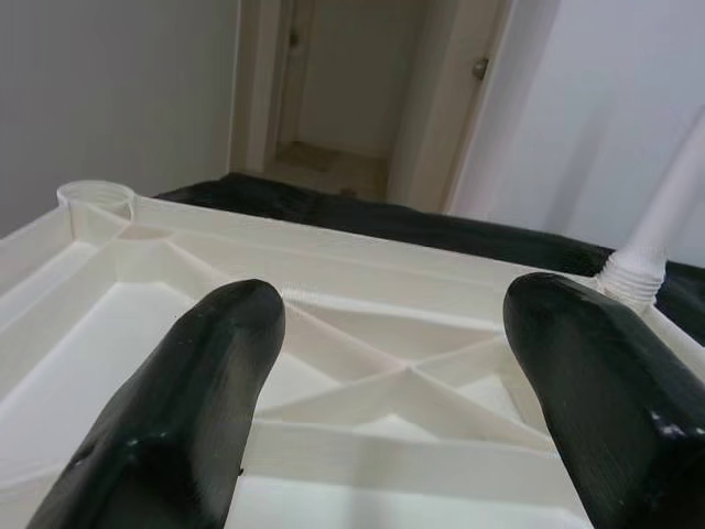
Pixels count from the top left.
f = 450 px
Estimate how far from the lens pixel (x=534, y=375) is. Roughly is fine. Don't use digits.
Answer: nine centimetres
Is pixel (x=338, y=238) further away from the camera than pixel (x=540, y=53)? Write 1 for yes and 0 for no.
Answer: 0
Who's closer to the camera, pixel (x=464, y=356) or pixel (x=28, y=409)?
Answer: pixel (x=28, y=409)
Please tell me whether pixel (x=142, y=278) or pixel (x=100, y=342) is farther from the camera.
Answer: pixel (x=142, y=278)
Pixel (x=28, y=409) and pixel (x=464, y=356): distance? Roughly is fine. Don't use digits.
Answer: twenty-two centimetres
